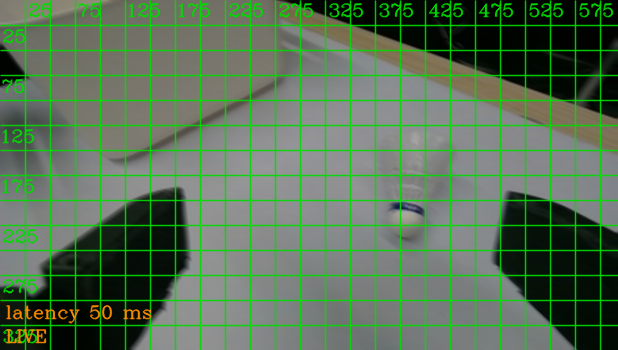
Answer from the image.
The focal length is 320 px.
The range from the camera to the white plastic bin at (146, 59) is 28.1 centimeters.
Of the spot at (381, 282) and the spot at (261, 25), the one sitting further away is the spot at (261, 25).
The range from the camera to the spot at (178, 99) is 32.4 centimeters.
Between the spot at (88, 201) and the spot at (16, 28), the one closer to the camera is the spot at (16, 28).
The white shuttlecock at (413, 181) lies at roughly 24.6 centimeters from the camera.
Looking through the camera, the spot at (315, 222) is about 26.6 centimeters away.
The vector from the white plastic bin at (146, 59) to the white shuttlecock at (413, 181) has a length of 25.3 centimeters.
